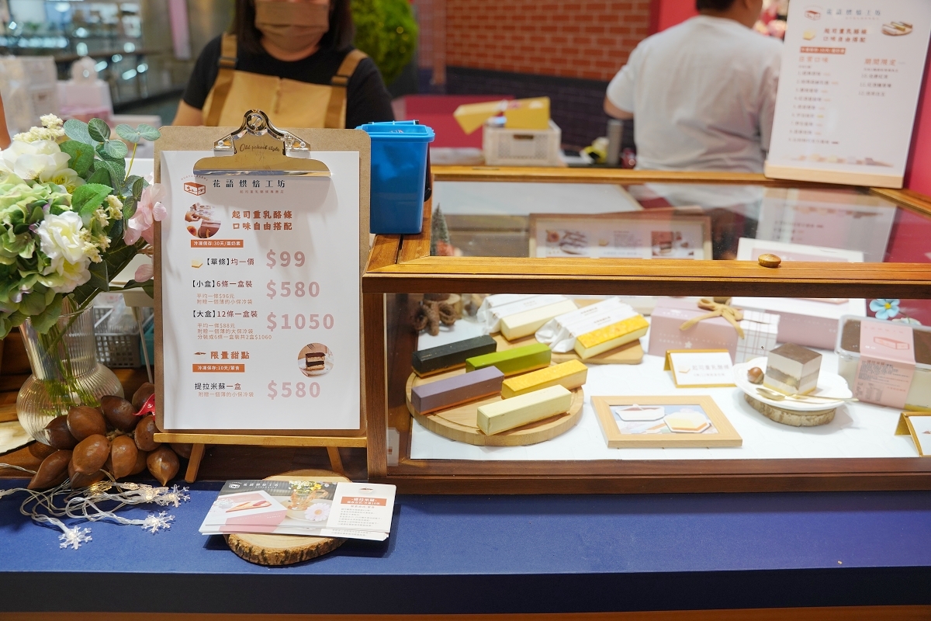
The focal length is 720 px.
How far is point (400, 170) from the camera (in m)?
0.788
